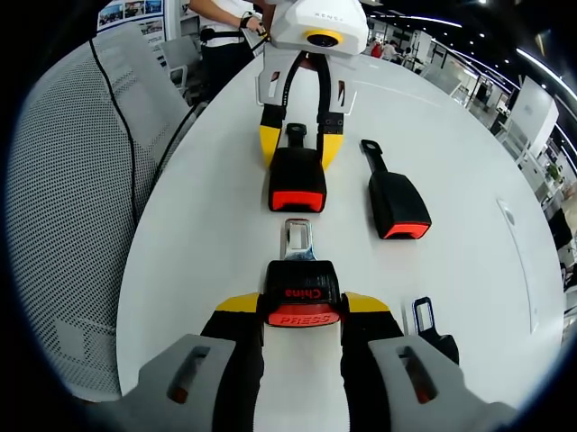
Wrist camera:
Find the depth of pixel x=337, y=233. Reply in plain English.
From the lens, pixel x=337, y=233 is about 0.171 m away.
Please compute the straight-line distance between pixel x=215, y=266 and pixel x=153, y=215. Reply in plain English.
Measured in 3D, the distance from pixel x=215, y=266 to pixel x=153, y=215 is 0.100 m.
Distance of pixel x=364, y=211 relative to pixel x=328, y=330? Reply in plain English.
The real-world distance between pixel x=328, y=330 and pixel x=364, y=211 is approximately 0.120 m.
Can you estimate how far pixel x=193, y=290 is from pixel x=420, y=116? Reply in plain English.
Measured point to point, pixel x=420, y=116 and pixel x=193, y=290 are 0.593 m apart.
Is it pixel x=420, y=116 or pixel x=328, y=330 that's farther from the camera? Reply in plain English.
Between pixel x=328, y=330 and pixel x=420, y=116, the one that lies farther from the camera is pixel x=420, y=116.
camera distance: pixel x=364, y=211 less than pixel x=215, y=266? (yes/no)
No
